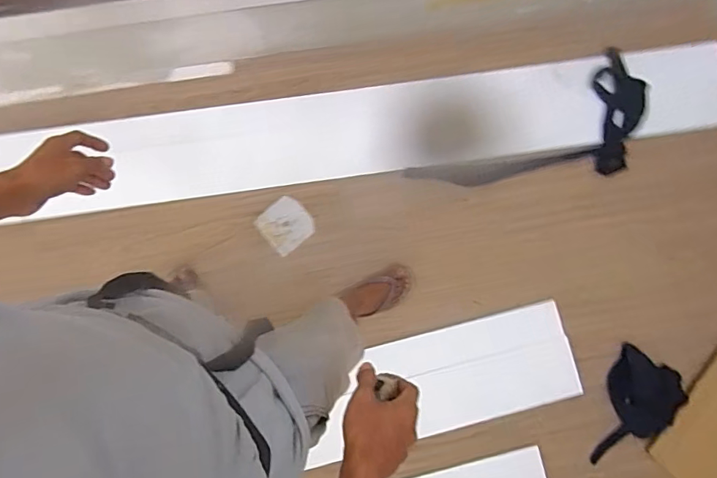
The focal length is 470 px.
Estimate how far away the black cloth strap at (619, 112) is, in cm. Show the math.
Opposite edges: (612, 47), (617, 173)
Actual size ≈ 39.7 cm
Size in the image = √((617 − 612)² + (173 − 47)²) = 126 px
Distance from the camera = focal length × actual size ÷ size in the image = 470 × 39.7 ÷ 126 = 148.1 cm
